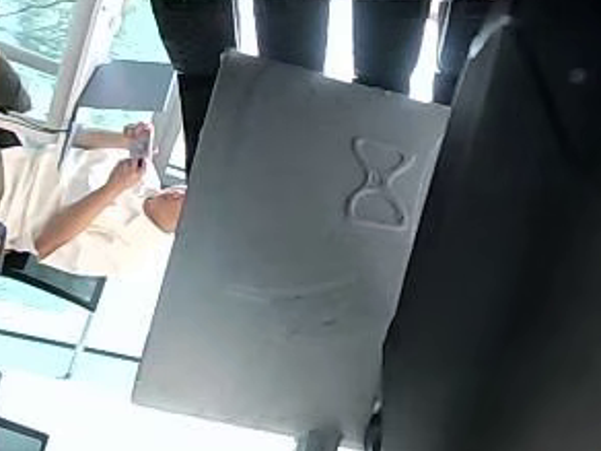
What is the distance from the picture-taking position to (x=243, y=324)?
0.105 meters

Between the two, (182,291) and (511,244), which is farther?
(182,291)

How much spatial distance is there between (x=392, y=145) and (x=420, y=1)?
2.6 centimetres

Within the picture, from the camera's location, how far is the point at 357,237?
0.341 feet

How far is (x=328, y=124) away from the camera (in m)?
0.105

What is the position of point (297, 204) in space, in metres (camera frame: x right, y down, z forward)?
(0.000, -0.004, 0.104)

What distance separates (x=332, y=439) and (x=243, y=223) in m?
0.038

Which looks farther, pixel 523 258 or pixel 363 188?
pixel 363 188

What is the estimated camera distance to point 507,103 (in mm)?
50

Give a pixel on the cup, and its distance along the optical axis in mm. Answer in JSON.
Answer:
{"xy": [301, 254], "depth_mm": 104}

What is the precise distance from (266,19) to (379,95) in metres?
0.025

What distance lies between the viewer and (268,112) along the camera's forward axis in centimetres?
10.5

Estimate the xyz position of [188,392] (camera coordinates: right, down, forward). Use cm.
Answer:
(-1.8, 2.7, 10.6)

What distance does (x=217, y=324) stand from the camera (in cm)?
10.5

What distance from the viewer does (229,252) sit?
103 mm

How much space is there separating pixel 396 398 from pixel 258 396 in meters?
0.041

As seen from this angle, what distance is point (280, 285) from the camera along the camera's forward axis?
10.4 cm
